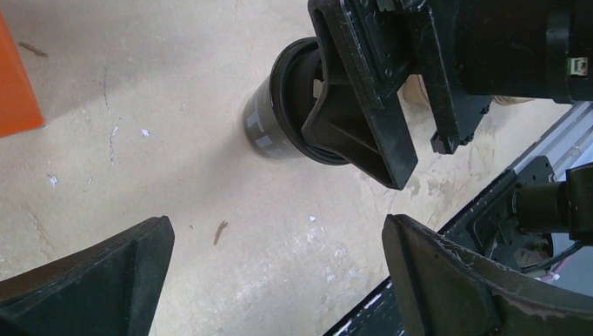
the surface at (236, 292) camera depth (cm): 31.2
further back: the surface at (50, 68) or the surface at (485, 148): surface at (485, 148)
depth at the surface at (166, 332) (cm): 28.3
